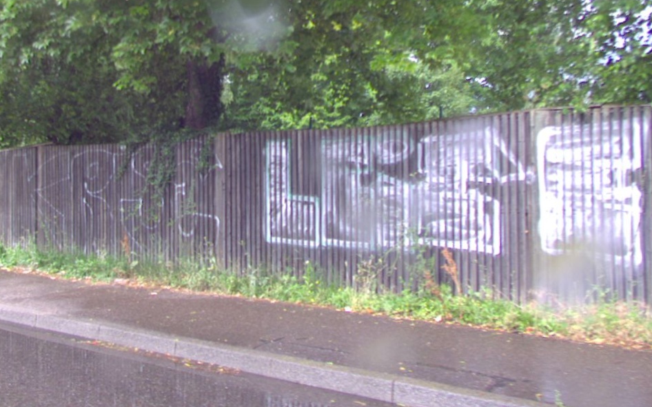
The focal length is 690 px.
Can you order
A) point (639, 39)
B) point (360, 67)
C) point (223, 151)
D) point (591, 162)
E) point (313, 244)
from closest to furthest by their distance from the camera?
point (639, 39) < point (591, 162) < point (313, 244) < point (223, 151) < point (360, 67)

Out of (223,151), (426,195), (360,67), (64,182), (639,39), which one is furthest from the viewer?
(64,182)

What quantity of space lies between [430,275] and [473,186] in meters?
0.99

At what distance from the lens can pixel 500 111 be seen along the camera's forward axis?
294 inches

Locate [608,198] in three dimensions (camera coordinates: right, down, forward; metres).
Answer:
(2.50, -0.06, 6.85)

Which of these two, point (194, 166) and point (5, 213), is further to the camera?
point (5, 213)

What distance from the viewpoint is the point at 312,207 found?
841cm

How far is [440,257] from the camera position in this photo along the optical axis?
759 cm

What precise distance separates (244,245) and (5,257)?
15.2 feet

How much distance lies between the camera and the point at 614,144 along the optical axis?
6.82m

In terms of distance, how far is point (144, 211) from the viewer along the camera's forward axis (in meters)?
9.65

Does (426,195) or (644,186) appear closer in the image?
(644,186)

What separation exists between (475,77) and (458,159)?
41088mm

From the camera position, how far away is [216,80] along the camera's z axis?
10826mm

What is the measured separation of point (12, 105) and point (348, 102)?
6.33m

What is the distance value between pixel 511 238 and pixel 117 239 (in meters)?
5.71

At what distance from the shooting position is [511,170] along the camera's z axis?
286 inches

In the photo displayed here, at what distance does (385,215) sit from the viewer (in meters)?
7.25

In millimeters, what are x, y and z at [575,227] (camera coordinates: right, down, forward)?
(2260, 202, 7001)

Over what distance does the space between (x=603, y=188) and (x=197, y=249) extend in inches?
191

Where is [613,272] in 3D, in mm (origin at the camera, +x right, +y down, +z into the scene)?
(2504, 584, 6820)

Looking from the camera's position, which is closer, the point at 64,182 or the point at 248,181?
the point at 248,181

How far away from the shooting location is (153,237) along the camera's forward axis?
9744 millimetres
